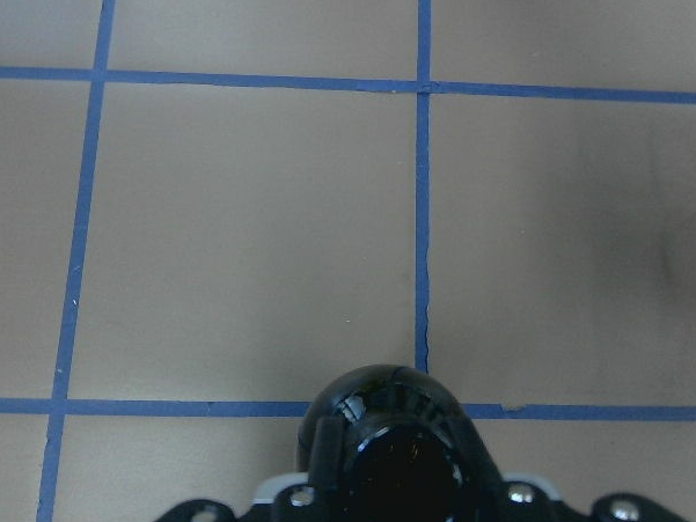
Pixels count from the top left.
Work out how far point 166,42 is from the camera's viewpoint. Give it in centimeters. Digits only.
41
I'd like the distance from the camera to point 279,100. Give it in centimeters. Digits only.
41
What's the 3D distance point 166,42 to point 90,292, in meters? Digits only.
0.20
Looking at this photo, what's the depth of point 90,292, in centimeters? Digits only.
37
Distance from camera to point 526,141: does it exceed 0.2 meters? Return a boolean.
true
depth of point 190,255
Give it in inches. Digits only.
15
